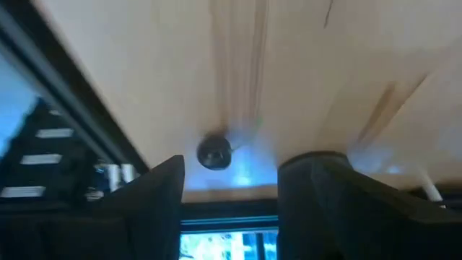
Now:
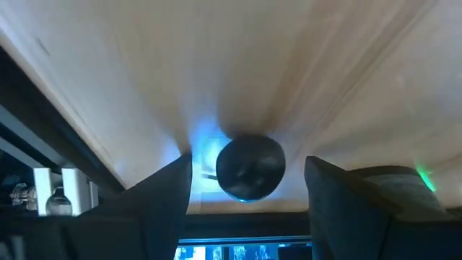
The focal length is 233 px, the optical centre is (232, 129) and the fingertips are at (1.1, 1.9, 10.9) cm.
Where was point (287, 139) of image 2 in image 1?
[240, 136]
